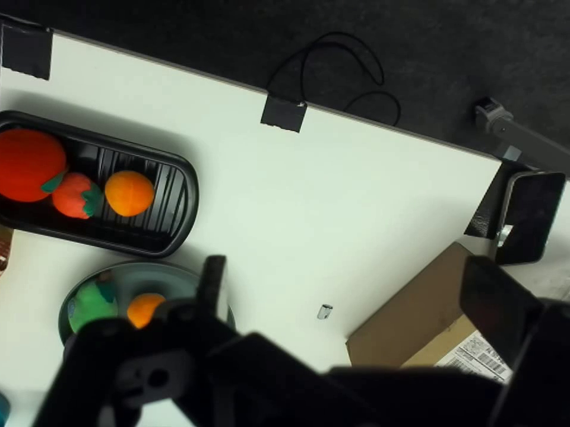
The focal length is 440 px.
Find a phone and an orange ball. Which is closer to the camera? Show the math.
Phone: pixel (535, 187), depth ~ 58.8 cm
Orange ball: pixel (129, 188), depth ~ 52.2 cm
Comparison: 52.2 < 58.8
Answer: orange ball
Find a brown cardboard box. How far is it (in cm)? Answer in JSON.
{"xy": [416, 328], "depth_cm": 60.9}
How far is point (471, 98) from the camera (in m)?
1.46
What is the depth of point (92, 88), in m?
0.49
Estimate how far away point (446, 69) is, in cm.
141.0
